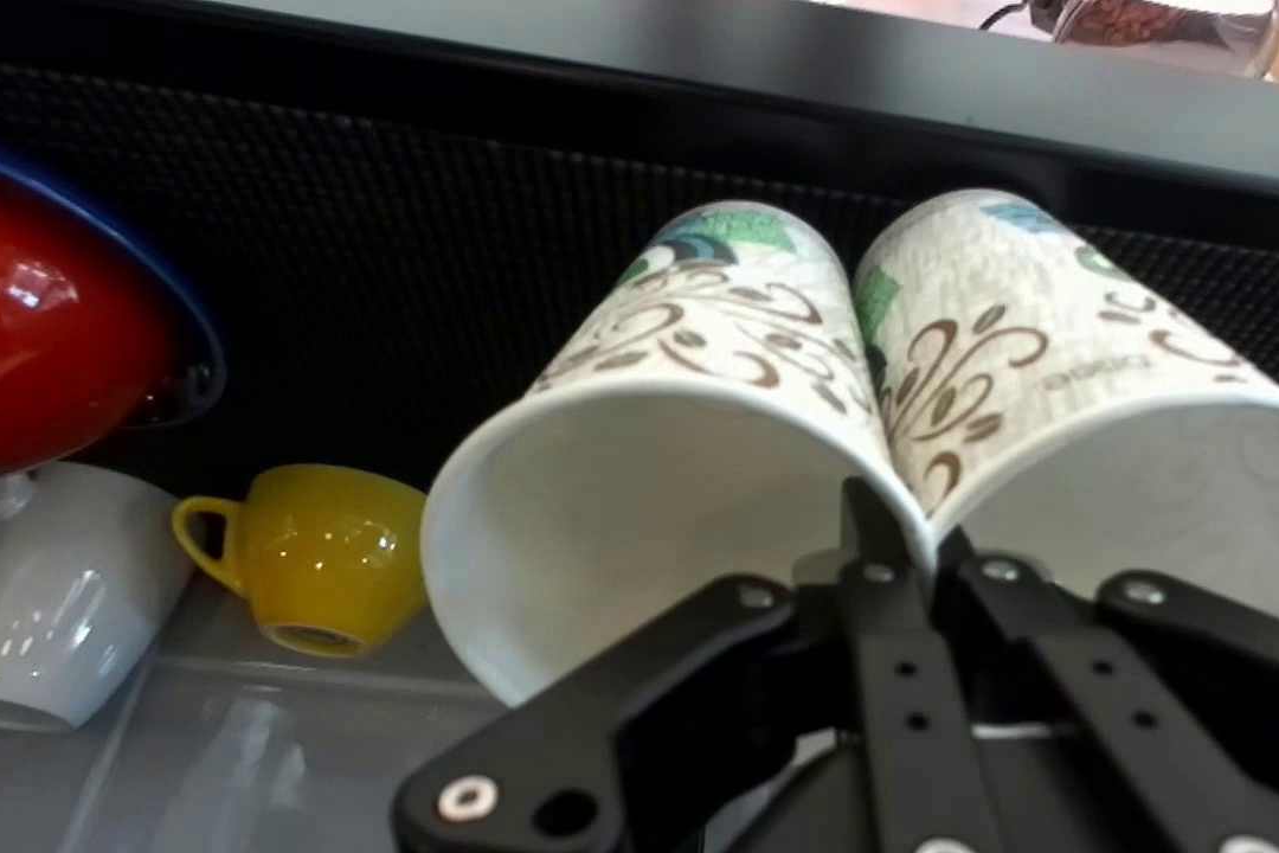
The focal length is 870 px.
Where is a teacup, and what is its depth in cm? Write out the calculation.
Location: (334, 551)
Opposite edges: (296, 465), (301, 653)
Size in pixels = sqrt((301 - 296)^2 + (653 - 465)^2) = 188 px
Real size ≈ 8.6 cm
Depth = focal length * real size / size in pixels = 870 * 8.6 / 188 = 39.8 cm
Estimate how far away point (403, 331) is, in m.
0.289
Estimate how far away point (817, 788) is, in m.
0.088
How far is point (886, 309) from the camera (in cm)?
20.4
